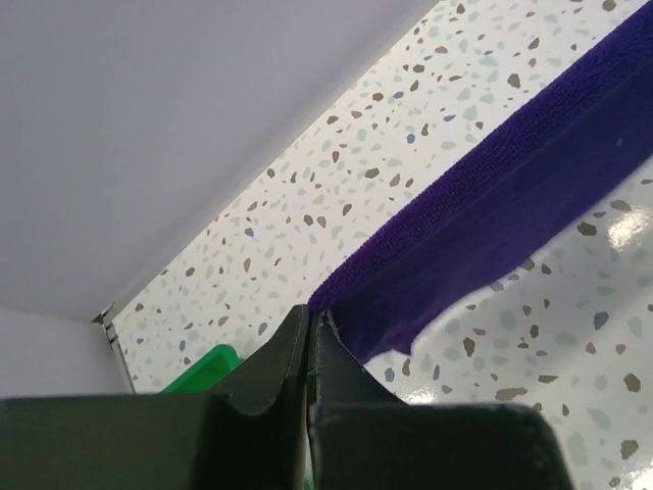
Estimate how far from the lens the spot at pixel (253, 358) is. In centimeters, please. About 10 centimetres.
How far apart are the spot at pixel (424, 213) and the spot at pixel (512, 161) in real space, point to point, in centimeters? I'd say 4 centimetres.
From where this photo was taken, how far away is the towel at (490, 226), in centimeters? It's roughly 15 centimetres from the lens.
